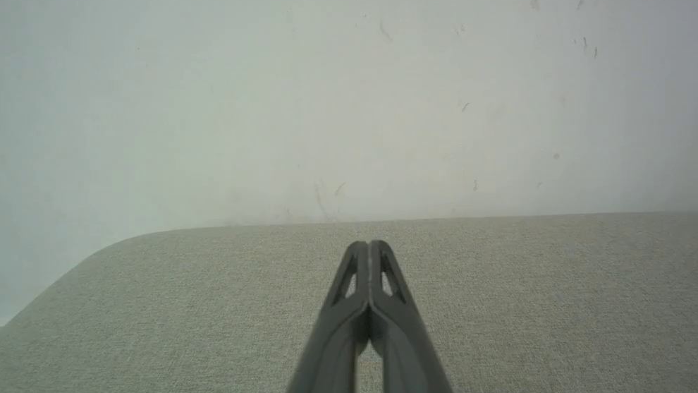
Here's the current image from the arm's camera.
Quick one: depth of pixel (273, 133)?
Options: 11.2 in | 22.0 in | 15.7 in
22.0 in

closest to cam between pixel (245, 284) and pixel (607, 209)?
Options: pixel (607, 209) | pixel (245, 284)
pixel (245, 284)

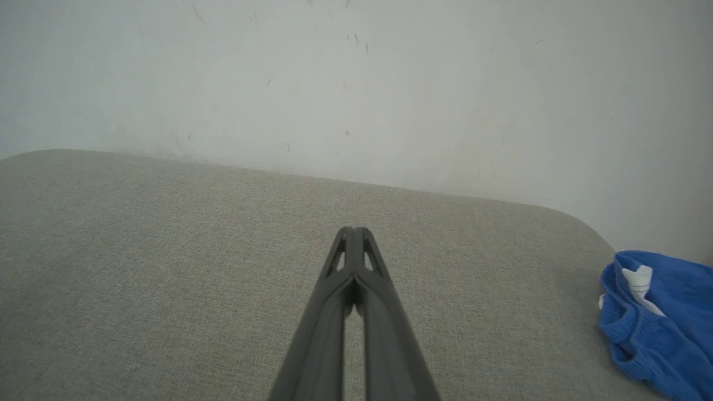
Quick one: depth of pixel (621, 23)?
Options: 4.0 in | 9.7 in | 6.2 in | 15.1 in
15.1 in

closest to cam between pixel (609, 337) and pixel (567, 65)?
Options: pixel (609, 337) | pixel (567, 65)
pixel (609, 337)

